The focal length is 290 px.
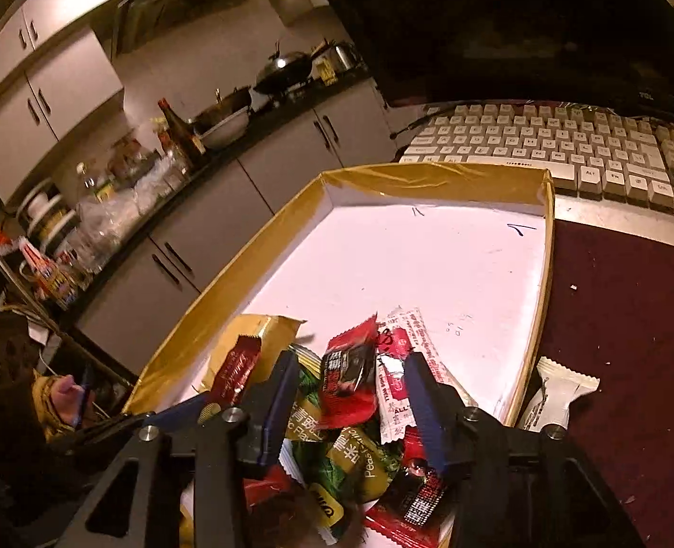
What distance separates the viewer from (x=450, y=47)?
0.249m

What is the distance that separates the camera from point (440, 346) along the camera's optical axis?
6.13 inches

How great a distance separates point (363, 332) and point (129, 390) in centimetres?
104.2

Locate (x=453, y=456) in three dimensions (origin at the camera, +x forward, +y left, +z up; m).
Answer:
(0.060, -0.029, -0.046)

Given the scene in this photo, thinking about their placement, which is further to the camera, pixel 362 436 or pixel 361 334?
pixel 361 334

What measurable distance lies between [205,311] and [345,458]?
17.4 centimetres

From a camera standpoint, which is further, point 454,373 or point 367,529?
point 454,373

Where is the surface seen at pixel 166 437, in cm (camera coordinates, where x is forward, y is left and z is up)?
(6.5, 5.0, -4.6)

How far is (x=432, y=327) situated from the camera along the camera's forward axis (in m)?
0.167

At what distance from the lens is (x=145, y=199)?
0.766 meters

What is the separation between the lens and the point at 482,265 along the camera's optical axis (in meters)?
0.182

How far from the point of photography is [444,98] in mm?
315

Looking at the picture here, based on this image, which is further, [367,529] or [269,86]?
[269,86]

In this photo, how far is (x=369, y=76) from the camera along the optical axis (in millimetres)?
1158

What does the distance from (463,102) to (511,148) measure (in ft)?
0.408

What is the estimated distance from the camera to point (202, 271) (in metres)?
0.894

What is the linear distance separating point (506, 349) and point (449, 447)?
9.6 centimetres

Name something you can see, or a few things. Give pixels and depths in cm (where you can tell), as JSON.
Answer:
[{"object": "white-and-red packet", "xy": [400, 375]}, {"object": "keyboard", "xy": [579, 146], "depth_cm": 17.8}, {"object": "white packet", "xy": [553, 399], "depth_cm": 9.0}, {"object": "dark red mat", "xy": [636, 337]}, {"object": "small red-and-black packet", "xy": [348, 380], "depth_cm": 13.1}]
